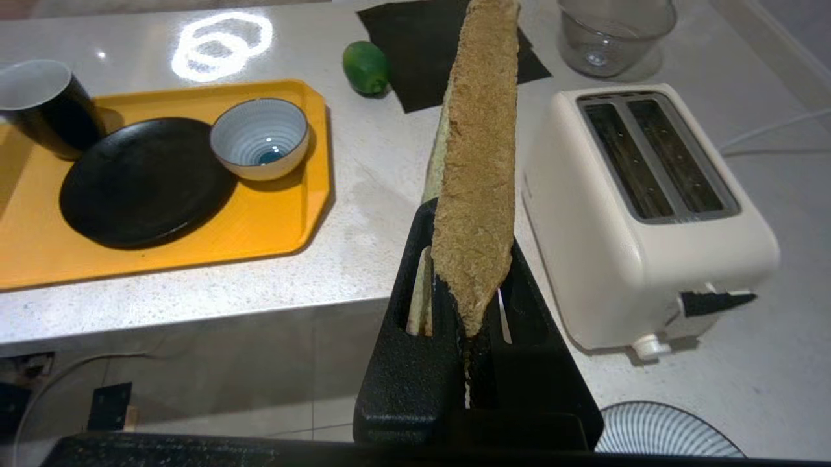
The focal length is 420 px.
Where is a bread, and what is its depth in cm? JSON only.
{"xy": [474, 211], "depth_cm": 8.8}
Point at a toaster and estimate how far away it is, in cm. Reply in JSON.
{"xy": [656, 240], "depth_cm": 30.7}
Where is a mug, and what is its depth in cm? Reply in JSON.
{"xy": [47, 107], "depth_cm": 47.7}
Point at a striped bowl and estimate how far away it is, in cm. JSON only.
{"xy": [261, 131], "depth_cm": 54.4}
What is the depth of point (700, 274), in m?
0.301
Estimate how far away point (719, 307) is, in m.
0.296
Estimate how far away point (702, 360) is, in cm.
42.6
